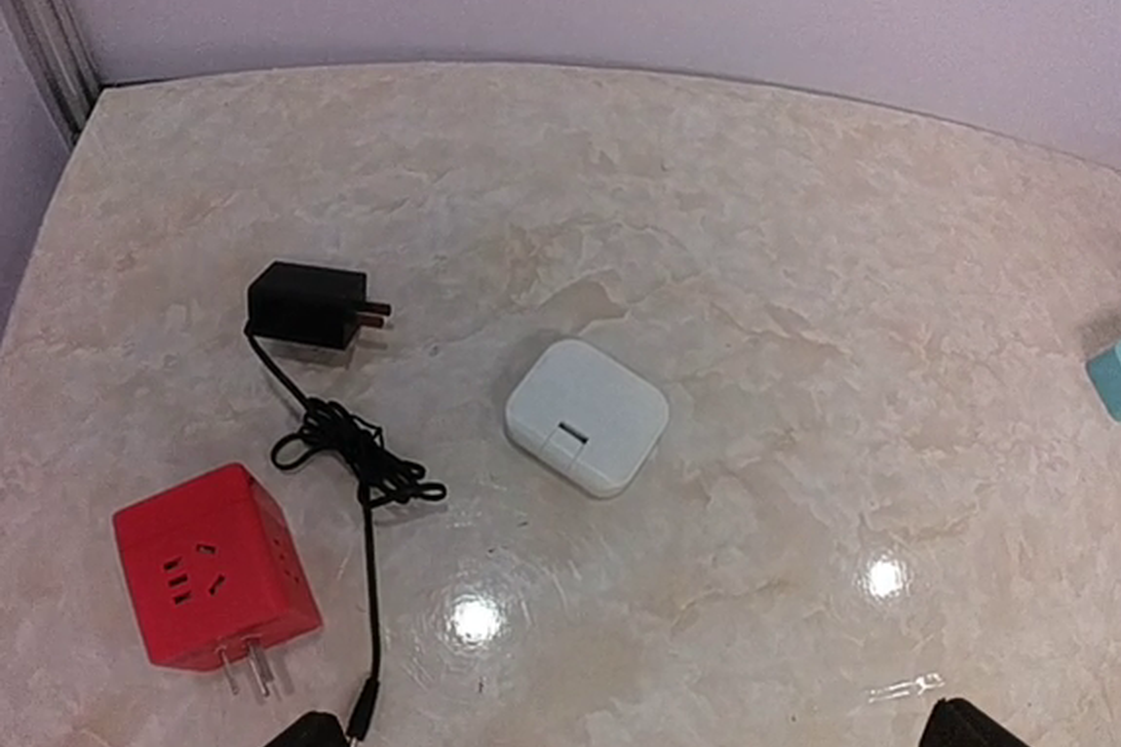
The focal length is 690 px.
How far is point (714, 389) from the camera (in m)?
0.343
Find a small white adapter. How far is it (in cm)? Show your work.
Pixel: (587, 418)
Endpoints: (526, 376), (646, 456)
Span in the image = √((646 − 526)² + (456 − 376)²) = 144 px
True span ≈ 6.4 cm
Depth = focal length × true span / span in the image = 690 × 6.4 / 144 = 30.7 cm
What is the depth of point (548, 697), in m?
0.268
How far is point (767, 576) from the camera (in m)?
0.309
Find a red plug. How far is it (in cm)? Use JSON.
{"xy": [209, 560], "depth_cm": 20.7}
